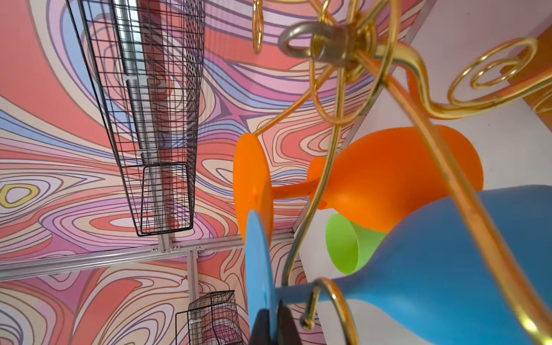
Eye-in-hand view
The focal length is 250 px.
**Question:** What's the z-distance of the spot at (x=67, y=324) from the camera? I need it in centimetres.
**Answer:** 67.2

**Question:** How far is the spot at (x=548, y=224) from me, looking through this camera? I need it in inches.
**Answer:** 4.2

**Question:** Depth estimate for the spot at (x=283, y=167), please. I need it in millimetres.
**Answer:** 701

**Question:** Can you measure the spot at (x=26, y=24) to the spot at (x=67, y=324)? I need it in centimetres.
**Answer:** 71.2

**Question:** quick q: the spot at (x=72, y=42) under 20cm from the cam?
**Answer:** No.

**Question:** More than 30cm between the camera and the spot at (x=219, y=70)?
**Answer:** Yes.

